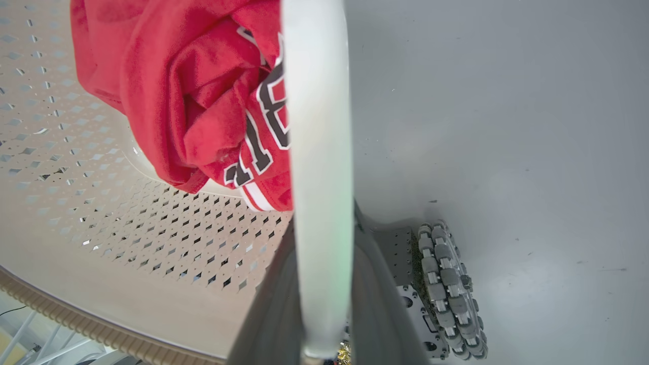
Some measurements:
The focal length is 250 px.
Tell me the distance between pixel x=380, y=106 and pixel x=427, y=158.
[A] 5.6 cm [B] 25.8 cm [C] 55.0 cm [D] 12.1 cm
D
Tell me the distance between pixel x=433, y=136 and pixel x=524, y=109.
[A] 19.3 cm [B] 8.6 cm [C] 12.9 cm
C
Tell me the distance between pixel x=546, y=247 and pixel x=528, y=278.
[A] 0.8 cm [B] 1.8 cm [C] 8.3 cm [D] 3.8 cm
C
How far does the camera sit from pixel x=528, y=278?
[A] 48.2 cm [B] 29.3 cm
A
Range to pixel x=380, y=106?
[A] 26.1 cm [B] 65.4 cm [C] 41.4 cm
C
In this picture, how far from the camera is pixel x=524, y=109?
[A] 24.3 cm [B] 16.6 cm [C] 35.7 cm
C
